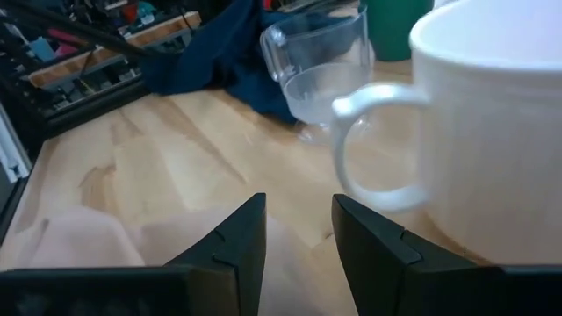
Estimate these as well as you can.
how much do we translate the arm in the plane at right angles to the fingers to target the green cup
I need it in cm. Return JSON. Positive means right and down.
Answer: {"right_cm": 9.9, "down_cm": -8.8}
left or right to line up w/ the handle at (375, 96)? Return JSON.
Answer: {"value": "right"}
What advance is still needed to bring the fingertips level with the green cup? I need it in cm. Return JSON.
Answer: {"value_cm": 20.9}
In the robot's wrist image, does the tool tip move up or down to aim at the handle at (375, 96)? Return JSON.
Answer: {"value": "up"}
